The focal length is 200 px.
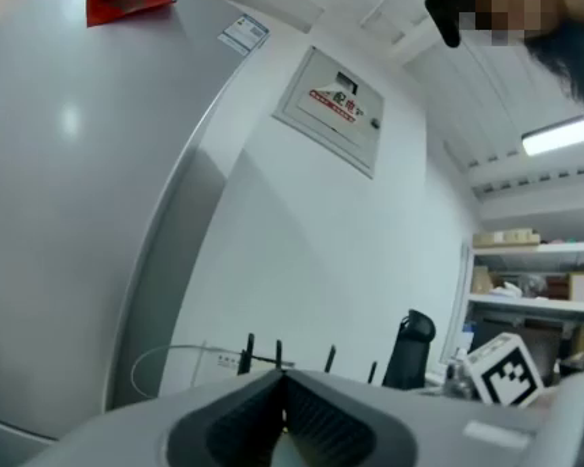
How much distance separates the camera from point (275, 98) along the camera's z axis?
0.695 m

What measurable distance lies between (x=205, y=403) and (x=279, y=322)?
0.569 metres

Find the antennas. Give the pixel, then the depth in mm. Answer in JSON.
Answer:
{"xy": [277, 355], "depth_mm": 301}

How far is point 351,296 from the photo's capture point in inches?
27.91

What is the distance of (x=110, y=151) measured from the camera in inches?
7.69

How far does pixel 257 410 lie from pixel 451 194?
220.0 centimetres

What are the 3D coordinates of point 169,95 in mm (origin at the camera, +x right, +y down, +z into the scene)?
(-166, -203, 240)

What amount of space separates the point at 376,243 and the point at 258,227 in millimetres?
478

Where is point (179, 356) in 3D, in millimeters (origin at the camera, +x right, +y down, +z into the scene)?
(-309, 334, 449)

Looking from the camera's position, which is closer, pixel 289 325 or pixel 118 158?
pixel 118 158

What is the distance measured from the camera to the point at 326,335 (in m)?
0.646

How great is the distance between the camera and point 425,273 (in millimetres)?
1287

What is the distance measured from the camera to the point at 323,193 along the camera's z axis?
71.8 cm

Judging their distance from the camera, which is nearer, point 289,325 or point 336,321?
point 289,325

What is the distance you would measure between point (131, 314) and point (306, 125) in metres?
0.916

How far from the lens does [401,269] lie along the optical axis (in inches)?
33.18

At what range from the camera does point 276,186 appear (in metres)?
0.646

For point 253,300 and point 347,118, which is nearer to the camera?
point 253,300
